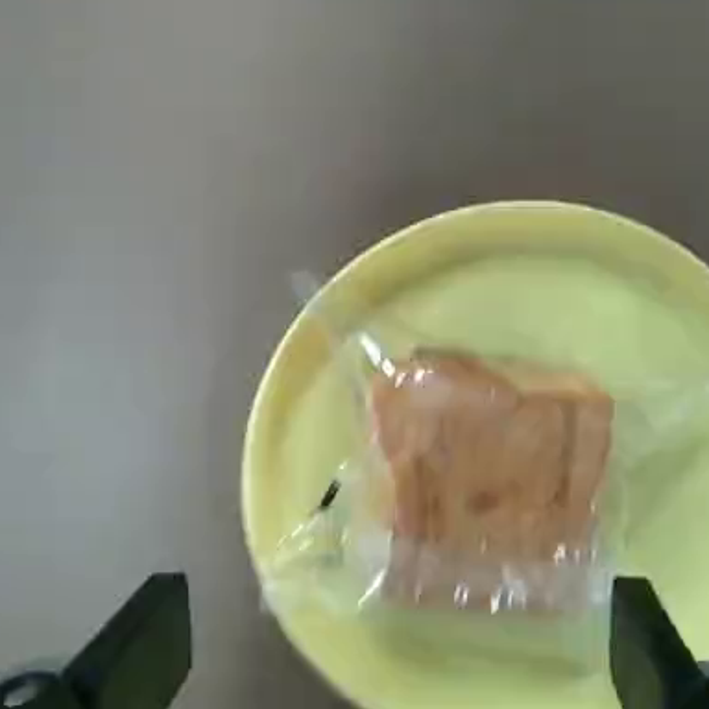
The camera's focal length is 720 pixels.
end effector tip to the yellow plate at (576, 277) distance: 132 mm
